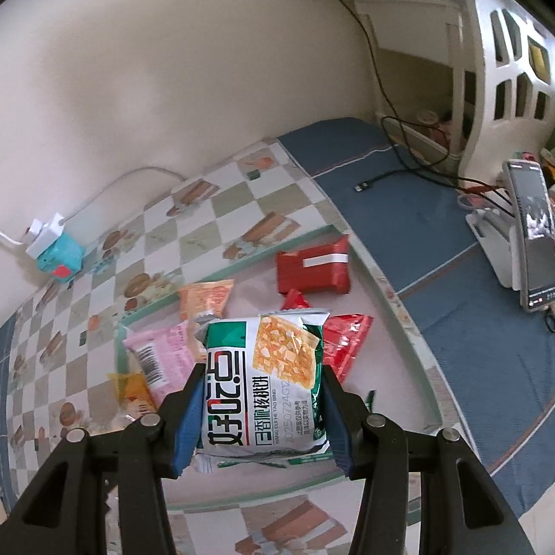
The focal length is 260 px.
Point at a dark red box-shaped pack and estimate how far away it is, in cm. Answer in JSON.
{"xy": [318, 268], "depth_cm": 23.8}
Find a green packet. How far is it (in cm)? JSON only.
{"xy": [263, 366], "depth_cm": 9.9}
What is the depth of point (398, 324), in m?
0.201
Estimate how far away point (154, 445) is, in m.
0.066
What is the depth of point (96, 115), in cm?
29.2
